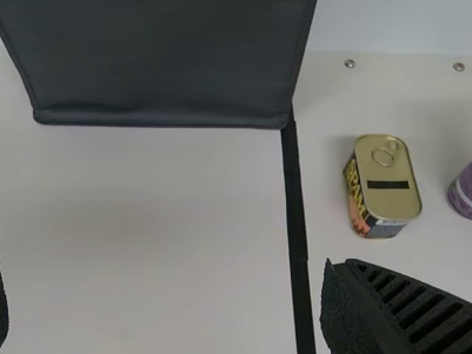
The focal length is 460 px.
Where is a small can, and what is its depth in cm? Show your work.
Position in the image: (383, 192)
Edges: (367, 136), (392, 236)
Apparent span = sqrt((392 - 367)**2 + (236 - 136)**2) = 103 px
Actual span ~ 10.9 cm
Distance from the camera = focal length * actual span / apparent span = 460 * 10.9 / 103 = 48.7 cm
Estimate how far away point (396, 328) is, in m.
0.087
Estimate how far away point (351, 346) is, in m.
0.096
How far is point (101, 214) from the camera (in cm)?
48.9
